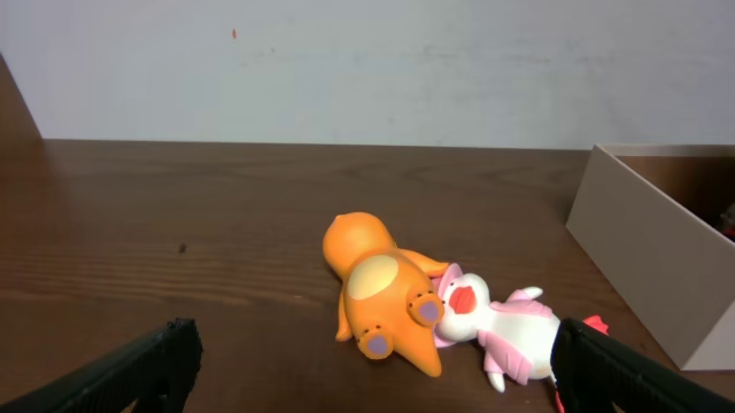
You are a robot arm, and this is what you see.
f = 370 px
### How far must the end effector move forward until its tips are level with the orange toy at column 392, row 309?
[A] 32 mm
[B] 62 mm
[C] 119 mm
C

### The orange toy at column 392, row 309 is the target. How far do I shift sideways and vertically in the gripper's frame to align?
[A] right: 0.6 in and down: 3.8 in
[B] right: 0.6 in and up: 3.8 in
A

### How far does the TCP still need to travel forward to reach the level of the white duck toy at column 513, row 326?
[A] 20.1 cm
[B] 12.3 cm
B

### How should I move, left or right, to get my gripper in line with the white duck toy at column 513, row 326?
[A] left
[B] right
B

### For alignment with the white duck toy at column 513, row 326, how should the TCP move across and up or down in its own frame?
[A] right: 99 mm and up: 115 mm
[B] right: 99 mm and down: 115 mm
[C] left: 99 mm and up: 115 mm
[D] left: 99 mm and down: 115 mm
B

